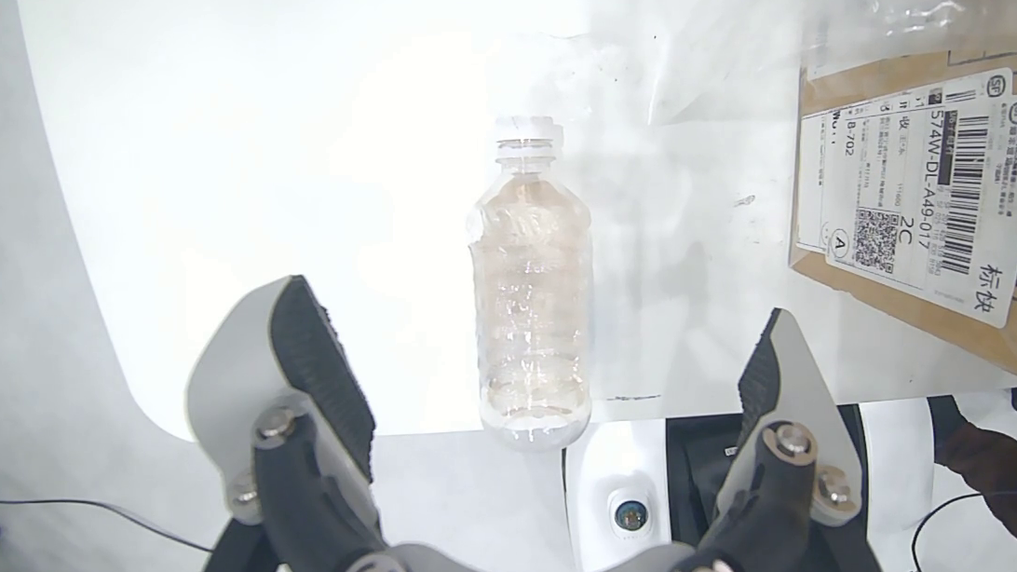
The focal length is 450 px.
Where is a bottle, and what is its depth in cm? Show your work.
Pixel: (529, 226)
Endpoints: (529, 116), (531, 449)
Span in pixels = √((531 - 529)² + (449 - 116)²) = 333 px
Physical span ≈ 18.3 cm
Depth = focal length · physical span / span in pixels = 450 · 18.3 / 333 = 24.7 cm
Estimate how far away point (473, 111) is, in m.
0.255
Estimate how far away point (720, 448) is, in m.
0.751
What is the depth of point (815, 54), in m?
0.236
